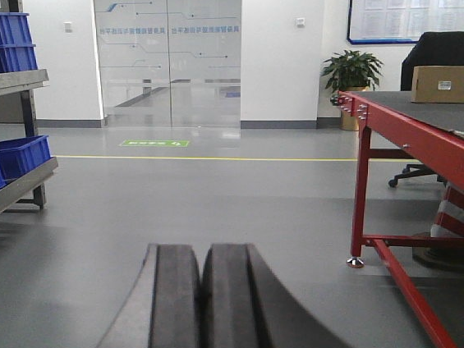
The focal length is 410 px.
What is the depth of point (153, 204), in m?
2.704
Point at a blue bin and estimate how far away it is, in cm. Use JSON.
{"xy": [12, 57], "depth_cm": 208.7}
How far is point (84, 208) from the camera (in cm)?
266.2
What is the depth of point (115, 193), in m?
2.944
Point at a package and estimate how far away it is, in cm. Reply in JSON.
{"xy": [437, 84], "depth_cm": 176.9}
